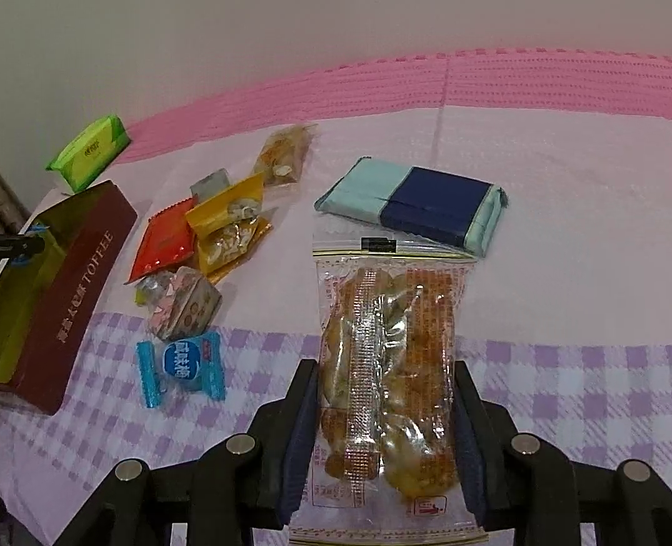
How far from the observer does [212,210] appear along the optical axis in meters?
0.252

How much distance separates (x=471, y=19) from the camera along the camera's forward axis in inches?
14.75

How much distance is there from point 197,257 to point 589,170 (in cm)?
29.5

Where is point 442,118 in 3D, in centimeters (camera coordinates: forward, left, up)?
(32.0, -9.3, 14.1)

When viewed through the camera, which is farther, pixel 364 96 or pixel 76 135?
pixel 76 135

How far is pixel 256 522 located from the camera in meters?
0.064

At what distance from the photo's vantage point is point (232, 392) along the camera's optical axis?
0.205 m

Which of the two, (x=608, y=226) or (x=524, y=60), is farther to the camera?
(x=524, y=60)

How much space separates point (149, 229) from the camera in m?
0.317

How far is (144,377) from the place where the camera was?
206 mm

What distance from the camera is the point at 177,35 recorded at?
0.464m

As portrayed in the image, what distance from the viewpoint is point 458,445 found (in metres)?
0.085

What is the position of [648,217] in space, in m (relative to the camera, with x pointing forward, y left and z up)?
(0.191, -0.205, 0.038)

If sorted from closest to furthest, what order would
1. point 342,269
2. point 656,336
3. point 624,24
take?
point 342,269
point 656,336
point 624,24

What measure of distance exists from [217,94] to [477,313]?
53.1 cm

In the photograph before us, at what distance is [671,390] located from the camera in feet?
0.418

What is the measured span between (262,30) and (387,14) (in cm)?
17.2

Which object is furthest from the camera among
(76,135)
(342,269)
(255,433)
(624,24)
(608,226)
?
(76,135)

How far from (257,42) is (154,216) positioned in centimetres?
29.7

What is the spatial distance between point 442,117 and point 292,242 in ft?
0.591

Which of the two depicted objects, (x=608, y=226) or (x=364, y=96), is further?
(x=364, y=96)

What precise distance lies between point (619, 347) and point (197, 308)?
24.0 cm

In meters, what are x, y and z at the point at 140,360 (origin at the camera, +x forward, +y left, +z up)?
(0.210, 0.120, -0.052)
